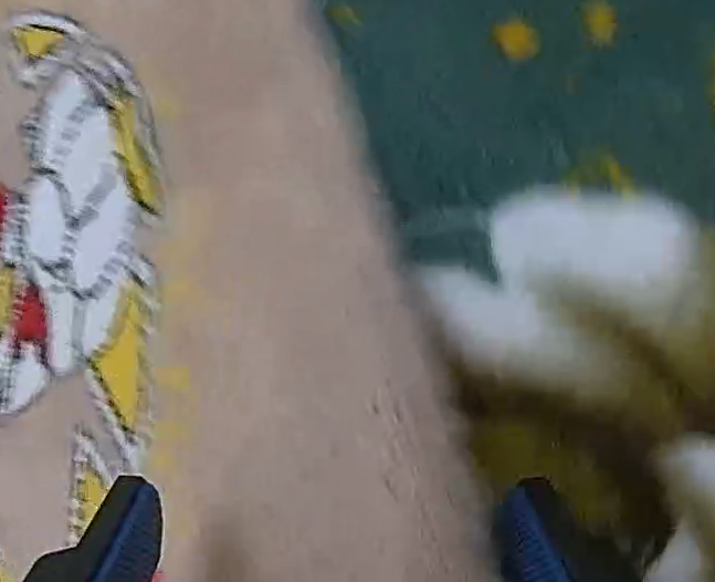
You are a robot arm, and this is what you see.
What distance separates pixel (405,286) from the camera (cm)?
The camera is 13.8 centimetres from pixel (405,286).
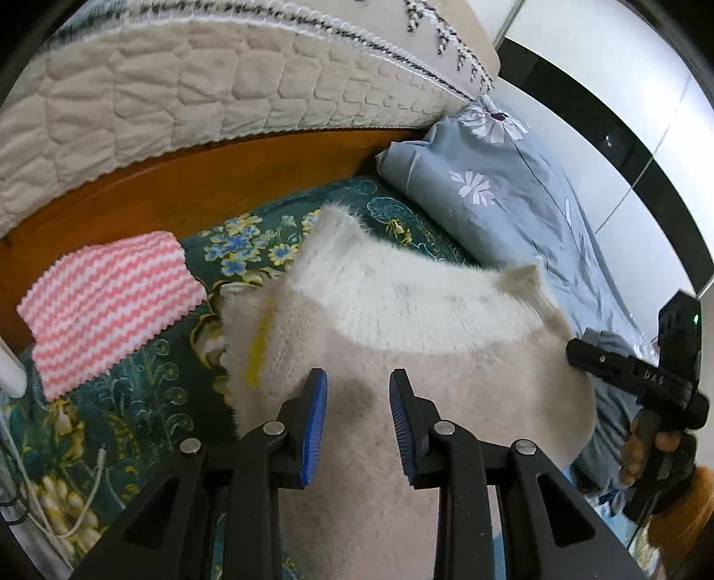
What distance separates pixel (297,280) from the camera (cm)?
The camera is 14.2 centimetres from pixel (297,280).
